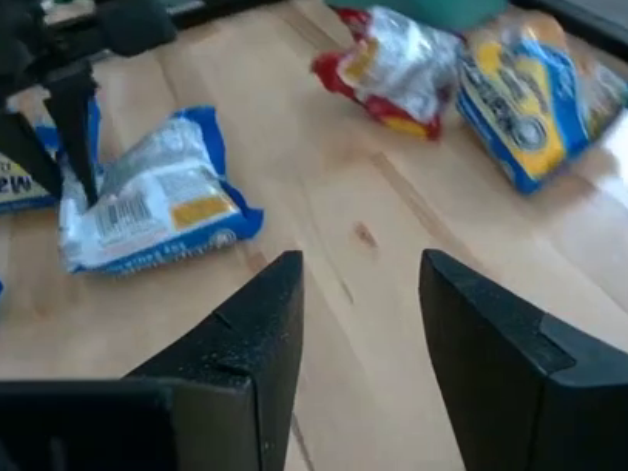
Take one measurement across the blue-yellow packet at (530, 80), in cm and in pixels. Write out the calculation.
Real span ≈ 10.4 cm
Opposite edges: (490, 34), (587, 146)
Span in pixels = √((587 − 490)² + (146 − 34)²) = 148 px
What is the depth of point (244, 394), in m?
0.06
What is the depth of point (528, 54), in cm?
32.9
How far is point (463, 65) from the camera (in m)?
0.35
